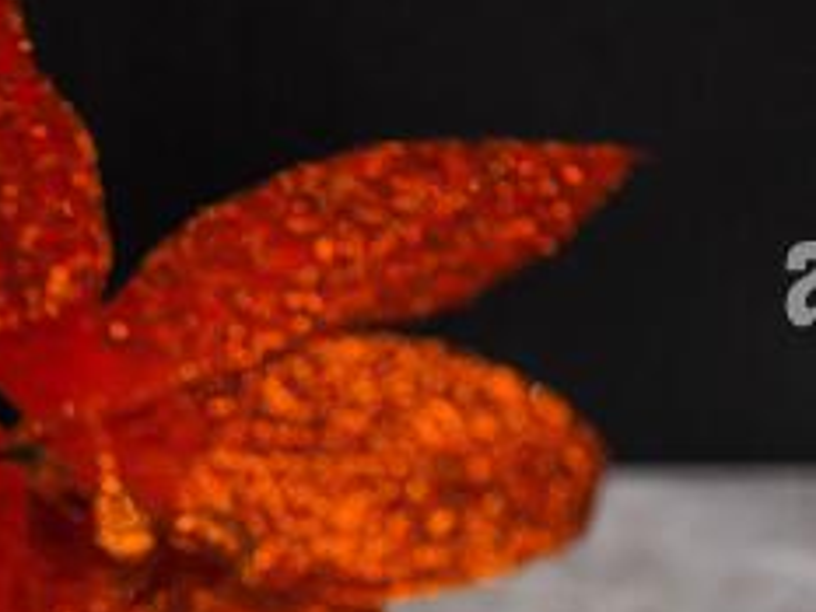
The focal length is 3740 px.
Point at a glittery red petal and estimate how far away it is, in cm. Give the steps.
Location: (358, 246)
Edges: (113, 323), (632, 159)
Span in the image = sqrt((632 - 113)^2 + (323 - 159)^2) = 544 px
Physical span ≈ 8.1 cm
Distance from the camera = focal length * physical span / span in the image = 3740 * 8.1 / 544 = 55.7 cm
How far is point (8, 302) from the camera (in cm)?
54.3
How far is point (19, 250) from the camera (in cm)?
53.9
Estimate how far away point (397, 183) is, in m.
0.56
